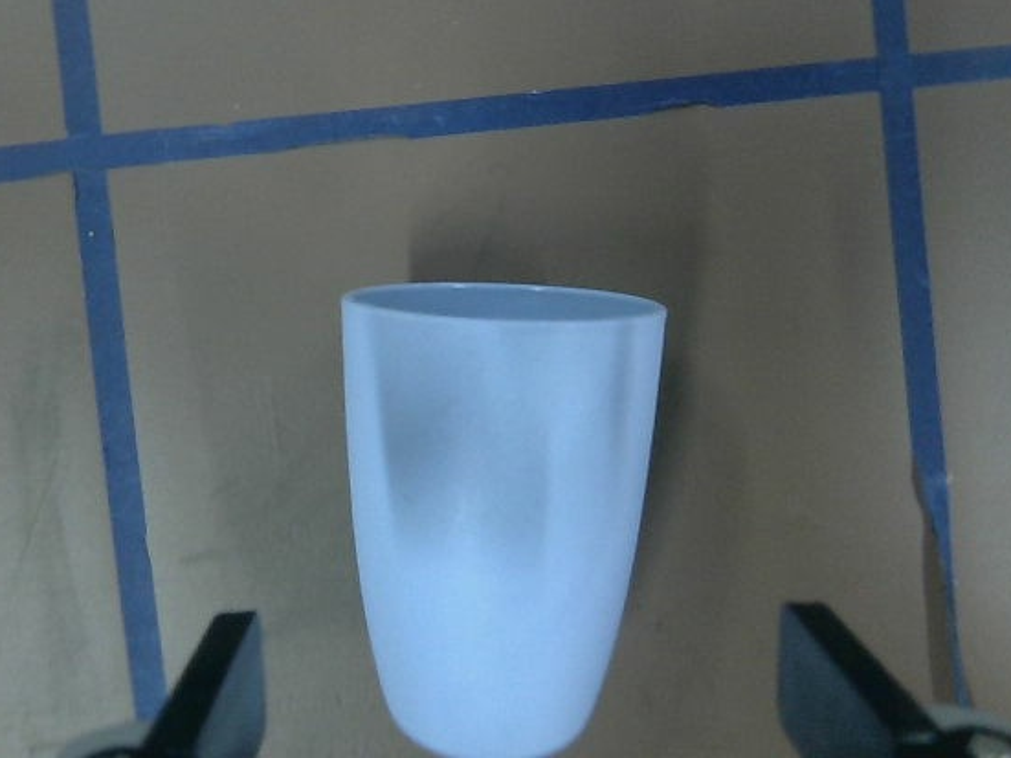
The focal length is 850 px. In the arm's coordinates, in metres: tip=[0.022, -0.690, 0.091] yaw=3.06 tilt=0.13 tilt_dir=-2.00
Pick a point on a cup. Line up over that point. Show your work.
Cup: at (503, 500)
Going straight down, the gripper lands at: (501, 586)
Error right in the picture ≈ 0.000 m
Error up in the picture ≈ 0.019 m
Picture right, in the arm's axes = (cos(yaw), sin(yaw)) = (cos(3.06), sin(3.06)) = (-0.997, 0.082)
Picture up, in the arm's axes = (-sin(yaw), cos(yaw)) = (-0.082, -0.997)
Move = error right · picture right + error up · picture up = 0.000 · (-0.997, 0.082) + 0.019 · (-0.082, -0.997) = (-0.002, -0.019) m
Goal = tip + move = (0.022, -0.690) + (-0.002, -0.019) = (0.020, -0.709) m
Distance to move = √((-0.002)² + (-0.019)²) = 0.019 m
Lined up to begin with (within 0.02 m)? 0.019 < 0.02, so yes
